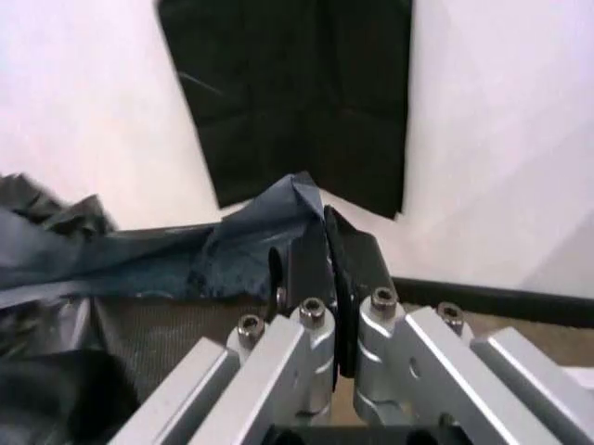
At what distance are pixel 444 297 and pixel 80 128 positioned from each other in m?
0.724

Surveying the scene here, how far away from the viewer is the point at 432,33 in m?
0.348

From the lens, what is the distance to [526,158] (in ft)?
1.298

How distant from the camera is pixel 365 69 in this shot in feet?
1.121

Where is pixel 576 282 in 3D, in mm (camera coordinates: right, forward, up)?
(454, 478, -71)

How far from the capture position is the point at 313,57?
355mm

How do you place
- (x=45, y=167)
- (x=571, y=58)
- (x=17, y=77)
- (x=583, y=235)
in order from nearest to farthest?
1. (x=571, y=58)
2. (x=583, y=235)
3. (x=17, y=77)
4. (x=45, y=167)

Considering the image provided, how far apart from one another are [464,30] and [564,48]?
10.5cm

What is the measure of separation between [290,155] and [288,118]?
0.048m

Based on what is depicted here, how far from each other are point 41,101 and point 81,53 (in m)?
0.152

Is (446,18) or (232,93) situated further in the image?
(232,93)

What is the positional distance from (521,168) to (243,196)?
0.404m

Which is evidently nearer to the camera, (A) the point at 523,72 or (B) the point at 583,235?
(A) the point at 523,72

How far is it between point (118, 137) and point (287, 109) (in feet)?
1.151

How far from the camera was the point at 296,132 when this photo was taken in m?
0.419

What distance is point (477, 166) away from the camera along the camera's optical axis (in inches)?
16.42

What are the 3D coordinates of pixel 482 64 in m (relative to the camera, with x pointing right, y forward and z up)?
(0.222, 0.351, 0.141)

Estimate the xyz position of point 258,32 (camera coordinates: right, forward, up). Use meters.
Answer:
(-0.043, 0.358, 0.171)

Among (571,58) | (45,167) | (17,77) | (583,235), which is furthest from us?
(45,167)

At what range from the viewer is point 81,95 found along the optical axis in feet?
1.713

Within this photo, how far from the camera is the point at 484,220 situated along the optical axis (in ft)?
1.506

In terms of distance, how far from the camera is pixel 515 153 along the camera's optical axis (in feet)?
1.296
